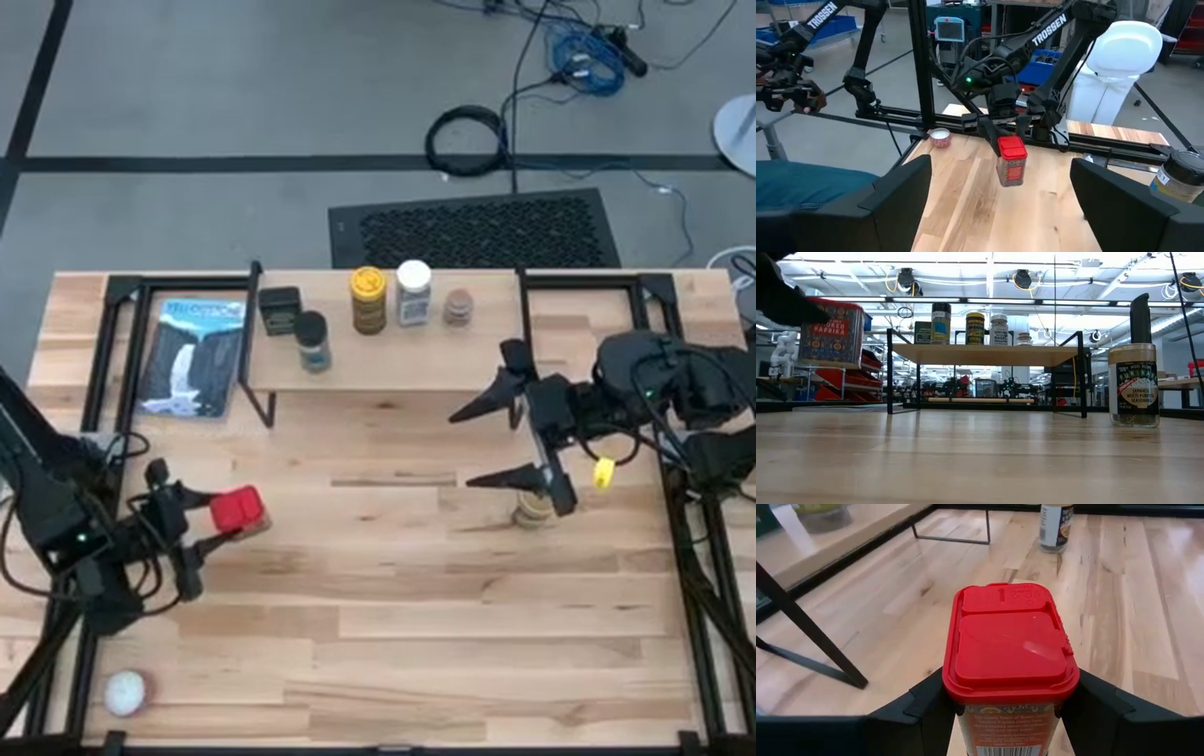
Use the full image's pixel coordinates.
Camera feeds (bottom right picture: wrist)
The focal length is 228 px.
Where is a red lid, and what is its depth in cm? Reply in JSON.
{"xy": [1009, 640], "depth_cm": 8.1}
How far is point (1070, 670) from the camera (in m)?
0.074
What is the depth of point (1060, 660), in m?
0.074
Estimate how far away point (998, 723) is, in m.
0.081
